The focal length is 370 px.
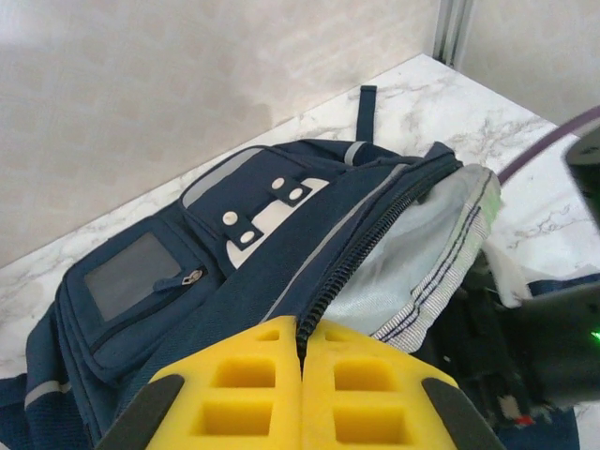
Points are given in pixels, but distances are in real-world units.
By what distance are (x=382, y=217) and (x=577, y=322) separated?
5.33 inches

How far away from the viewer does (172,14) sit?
37.2 centimetres

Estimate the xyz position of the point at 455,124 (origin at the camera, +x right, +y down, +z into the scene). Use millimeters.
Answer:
(219, -139, 512)

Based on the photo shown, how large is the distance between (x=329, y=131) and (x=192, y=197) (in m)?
0.241

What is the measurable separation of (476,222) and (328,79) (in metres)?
0.465

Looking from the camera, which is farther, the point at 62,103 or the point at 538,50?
the point at 538,50

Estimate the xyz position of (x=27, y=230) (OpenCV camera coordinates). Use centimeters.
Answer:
(-33.2, 0.8, 44.5)

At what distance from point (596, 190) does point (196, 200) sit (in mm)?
325

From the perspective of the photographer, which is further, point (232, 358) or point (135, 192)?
point (135, 192)

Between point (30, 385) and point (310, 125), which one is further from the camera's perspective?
point (310, 125)

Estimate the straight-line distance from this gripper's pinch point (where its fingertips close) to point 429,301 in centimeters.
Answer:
5.6

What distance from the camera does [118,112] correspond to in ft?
1.344

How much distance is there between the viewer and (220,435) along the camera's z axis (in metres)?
0.061

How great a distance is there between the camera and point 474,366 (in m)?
0.180

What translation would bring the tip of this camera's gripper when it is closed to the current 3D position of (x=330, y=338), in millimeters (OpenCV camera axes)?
(6, -4, -14)

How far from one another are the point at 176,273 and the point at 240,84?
0.873 ft

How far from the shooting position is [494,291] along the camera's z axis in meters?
0.199

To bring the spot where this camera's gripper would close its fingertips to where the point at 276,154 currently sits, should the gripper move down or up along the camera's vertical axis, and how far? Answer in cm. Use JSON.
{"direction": "up", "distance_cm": 10.6}

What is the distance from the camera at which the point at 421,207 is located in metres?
0.144

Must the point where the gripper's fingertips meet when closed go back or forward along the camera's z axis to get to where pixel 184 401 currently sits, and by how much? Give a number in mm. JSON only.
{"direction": "back", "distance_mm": 38}

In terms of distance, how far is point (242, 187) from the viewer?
14.95 inches

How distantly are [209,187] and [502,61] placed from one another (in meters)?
0.498

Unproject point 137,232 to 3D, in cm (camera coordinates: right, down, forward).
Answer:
(-16.9, 1.0, 38.2)

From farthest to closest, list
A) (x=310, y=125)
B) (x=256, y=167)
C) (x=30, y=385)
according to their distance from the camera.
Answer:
(x=310, y=125)
(x=256, y=167)
(x=30, y=385)

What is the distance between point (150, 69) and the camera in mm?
398

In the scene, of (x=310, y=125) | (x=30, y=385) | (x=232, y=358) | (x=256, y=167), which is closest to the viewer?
(x=232, y=358)

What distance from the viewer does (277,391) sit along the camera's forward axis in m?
0.060
